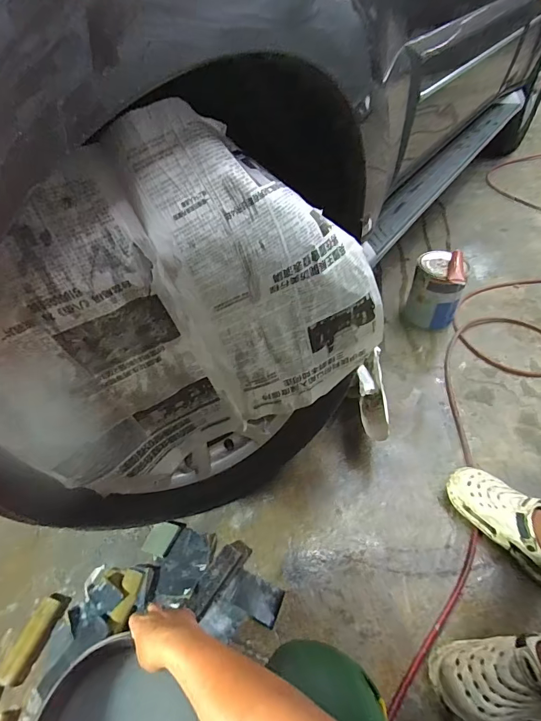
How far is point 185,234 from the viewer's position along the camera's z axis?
1.572ft

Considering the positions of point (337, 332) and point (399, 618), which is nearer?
point (337, 332)

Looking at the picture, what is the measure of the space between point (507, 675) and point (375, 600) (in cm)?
23.8

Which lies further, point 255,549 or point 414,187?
point 414,187

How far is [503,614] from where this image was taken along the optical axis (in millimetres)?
804

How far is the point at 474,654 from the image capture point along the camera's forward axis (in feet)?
2.35

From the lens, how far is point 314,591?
2.755 feet

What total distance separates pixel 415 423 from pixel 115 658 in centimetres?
87.0

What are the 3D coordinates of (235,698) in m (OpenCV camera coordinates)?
(-0.036, 0.345, 0.408)

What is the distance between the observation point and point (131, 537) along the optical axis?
36.45 inches

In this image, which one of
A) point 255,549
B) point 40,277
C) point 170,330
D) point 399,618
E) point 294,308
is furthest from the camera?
point 255,549

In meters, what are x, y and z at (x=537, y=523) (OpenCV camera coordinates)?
(0.557, 0.341, 0.835)

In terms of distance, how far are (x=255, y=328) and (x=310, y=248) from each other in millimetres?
149

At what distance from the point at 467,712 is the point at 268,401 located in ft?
2.03

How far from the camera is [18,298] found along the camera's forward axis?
45.0cm

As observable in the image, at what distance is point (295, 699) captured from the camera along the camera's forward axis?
1.275ft

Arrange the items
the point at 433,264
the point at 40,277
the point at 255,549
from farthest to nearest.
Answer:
the point at 433,264 > the point at 255,549 > the point at 40,277

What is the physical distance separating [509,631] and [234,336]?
78.5 cm

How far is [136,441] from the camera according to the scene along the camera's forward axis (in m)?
0.71

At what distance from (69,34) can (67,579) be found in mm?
976

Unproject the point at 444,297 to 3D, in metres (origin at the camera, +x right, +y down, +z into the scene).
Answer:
(0.575, -0.207, 1.325)

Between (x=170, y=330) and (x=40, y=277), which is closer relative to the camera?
(x=40, y=277)

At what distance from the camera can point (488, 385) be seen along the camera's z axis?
122.9cm
